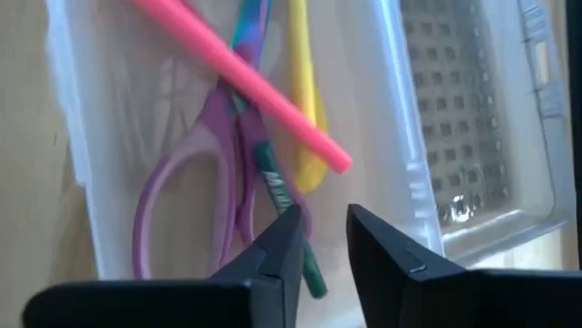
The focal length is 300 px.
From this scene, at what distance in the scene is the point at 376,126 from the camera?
161mm

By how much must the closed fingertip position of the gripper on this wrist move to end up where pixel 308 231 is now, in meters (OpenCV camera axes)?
(-0.005, 0.014, 0.032)

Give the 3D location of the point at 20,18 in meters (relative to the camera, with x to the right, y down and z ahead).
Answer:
(-0.106, -0.056, 0.113)

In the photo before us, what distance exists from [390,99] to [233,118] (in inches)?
3.12

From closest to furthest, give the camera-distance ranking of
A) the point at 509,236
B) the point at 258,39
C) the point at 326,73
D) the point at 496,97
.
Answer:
the point at 258,39 → the point at 326,73 → the point at 509,236 → the point at 496,97

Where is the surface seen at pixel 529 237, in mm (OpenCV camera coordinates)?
(142, 44, 178)

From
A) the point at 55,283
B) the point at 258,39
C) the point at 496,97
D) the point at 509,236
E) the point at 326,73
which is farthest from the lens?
the point at 496,97

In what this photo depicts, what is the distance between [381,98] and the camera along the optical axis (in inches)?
6.13

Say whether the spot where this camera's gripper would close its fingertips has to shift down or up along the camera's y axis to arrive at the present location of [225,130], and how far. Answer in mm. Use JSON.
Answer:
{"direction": "up", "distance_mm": 33}

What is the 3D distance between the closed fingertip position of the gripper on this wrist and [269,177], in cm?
3.3

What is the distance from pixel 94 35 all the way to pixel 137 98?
31mm

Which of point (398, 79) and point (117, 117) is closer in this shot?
point (117, 117)

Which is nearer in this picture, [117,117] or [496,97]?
[117,117]

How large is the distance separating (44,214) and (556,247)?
33.8cm

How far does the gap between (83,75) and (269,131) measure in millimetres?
79

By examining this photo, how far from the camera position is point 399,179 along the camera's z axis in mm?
149

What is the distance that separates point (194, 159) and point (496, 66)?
22.4 cm

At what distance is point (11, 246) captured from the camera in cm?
10.7

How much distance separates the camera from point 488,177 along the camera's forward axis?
0.206 m

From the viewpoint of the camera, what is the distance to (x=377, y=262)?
71 mm

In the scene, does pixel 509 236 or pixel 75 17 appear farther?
pixel 509 236

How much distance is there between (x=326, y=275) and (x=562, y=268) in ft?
0.732

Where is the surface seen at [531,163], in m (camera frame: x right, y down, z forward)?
(0.169, -0.001, 0.210)

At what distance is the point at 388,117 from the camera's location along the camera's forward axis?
15.1 centimetres

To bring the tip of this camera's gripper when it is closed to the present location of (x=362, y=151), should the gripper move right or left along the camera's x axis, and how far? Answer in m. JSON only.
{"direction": "right", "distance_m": 0.026}

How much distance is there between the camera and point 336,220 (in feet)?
0.512

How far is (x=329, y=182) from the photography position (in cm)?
15.6
